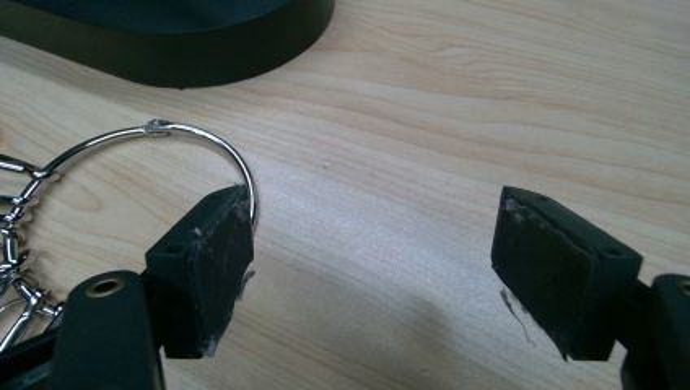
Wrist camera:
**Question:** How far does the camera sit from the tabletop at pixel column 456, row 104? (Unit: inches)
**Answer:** 6.8 inches

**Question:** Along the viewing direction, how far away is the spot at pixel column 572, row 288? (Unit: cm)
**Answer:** 6.9 centimeters

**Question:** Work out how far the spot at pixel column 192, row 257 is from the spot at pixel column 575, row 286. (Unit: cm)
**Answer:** 7.2 centimeters

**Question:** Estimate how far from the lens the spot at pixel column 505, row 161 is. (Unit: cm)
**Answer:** 15.8 centimeters

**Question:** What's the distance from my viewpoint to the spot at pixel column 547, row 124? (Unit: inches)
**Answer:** 6.7 inches

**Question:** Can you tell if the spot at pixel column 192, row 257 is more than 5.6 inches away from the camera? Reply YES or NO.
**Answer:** NO

